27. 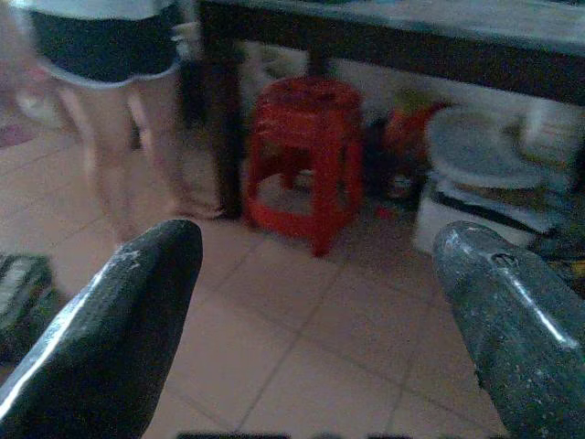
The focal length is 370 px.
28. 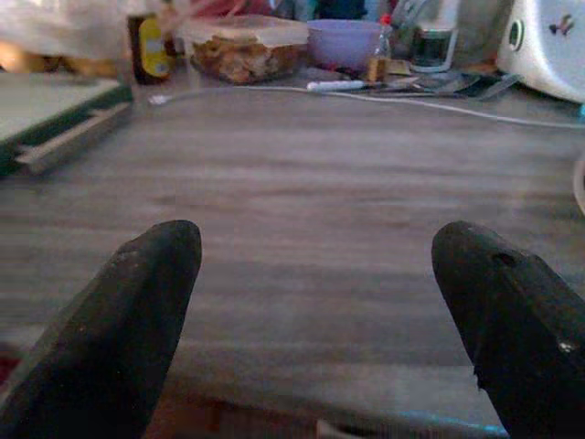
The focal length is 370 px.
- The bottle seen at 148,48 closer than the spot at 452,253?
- No
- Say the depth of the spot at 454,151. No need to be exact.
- 0.31 metres
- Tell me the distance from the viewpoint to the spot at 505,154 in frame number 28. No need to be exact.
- 0.31 metres
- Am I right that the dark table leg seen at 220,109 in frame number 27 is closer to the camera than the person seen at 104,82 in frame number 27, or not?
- No
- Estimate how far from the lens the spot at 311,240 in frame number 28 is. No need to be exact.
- 0.21 metres
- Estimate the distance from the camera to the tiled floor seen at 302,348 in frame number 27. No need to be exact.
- 0.92 metres
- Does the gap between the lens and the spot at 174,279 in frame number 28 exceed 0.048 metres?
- Yes
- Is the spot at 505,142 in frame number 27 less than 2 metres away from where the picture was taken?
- Yes
